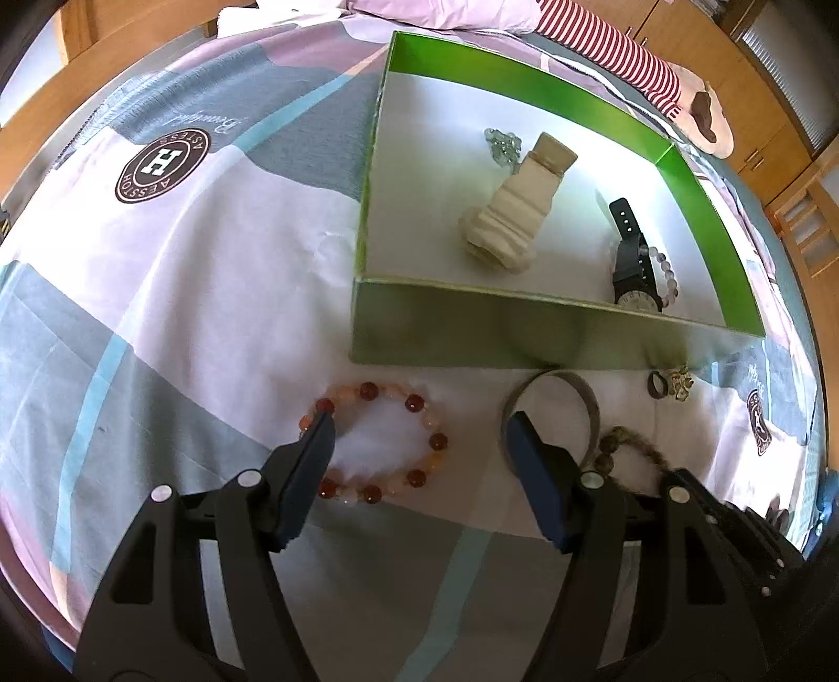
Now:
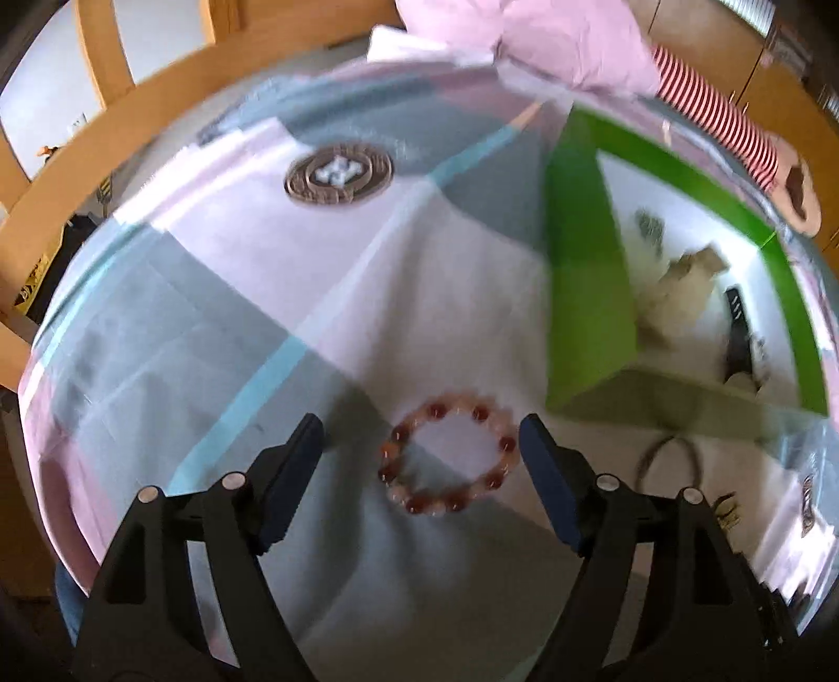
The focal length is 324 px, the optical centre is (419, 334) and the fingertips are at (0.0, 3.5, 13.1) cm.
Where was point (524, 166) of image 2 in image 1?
[348, 109]
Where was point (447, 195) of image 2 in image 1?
[253, 155]
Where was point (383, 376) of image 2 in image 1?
[178, 356]
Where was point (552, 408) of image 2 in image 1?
[357, 358]
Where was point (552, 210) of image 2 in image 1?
[368, 144]
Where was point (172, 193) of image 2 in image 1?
[33, 225]
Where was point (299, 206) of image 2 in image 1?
[126, 206]
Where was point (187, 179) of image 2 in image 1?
[43, 207]
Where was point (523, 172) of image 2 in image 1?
[345, 116]
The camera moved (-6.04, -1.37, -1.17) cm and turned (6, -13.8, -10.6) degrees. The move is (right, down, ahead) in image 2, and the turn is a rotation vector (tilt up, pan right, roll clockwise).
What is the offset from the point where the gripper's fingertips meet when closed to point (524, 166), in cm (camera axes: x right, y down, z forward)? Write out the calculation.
Match in image 1: (348, 109)
Lens distortion: too large to triangulate
Estimated depth ~ 23.6 cm
Right of the camera ~ 8.9 cm
Down from the camera ~ -14.2 cm
From the fingertips = (right, down, depth) - fingertips = (8.9, -14.2, 23.6) - (0.0, 3.5, 13.1) = (8.9, -17.7, 10.5) cm
If I closed now, would that point be between the fingertips? no
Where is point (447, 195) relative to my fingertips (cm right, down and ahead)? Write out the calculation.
Match in image 1: (253, 155)
Lens distortion: too large to triangulate
Estimated depth ~ 20.6 cm
Right of the camera ~ 1.9 cm
Down from the camera ~ -9.5 cm
From the fingertips = (right, down, depth) - fingertips = (1.9, -9.5, 20.6) - (0.0, 3.5, 13.1) = (1.9, -13.0, 7.5) cm
If I closed now, would that point be between the fingertips? no
